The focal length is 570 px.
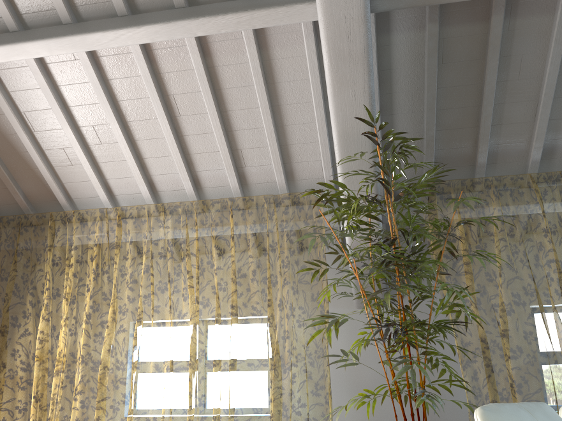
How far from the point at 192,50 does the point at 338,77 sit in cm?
118

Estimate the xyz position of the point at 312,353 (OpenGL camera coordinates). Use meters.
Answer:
(0.65, -2.96, -11.72)

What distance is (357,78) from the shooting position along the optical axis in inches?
145

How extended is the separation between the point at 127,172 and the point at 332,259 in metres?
2.16

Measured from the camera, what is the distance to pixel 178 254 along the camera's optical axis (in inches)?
540

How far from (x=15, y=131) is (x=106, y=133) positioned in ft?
2.67

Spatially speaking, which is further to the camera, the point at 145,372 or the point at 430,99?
the point at 145,372

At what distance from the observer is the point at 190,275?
2011 centimetres

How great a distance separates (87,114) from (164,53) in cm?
95

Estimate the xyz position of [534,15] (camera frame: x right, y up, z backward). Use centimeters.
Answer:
(173, 133, -392)

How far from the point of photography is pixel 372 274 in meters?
3.54

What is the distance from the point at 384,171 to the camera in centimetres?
341

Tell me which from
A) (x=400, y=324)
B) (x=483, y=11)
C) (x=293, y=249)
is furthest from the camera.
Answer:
(x=293, y=249)

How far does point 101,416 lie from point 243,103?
1821cm

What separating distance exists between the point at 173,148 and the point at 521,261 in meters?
7.49

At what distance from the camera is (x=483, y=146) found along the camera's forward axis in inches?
183

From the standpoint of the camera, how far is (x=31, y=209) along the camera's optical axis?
18.2 ft

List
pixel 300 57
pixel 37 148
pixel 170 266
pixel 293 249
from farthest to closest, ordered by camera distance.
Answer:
pixel 170 266 → pixel 293 249 → pixel 37 148 → pixel 300 57

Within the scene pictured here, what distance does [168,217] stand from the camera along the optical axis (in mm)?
13413

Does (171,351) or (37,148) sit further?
(171,351)

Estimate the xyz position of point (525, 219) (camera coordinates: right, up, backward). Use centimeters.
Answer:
(435, -15, -1014)

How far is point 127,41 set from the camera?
3.94m

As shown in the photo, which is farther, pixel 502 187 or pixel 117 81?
pixel 502 187
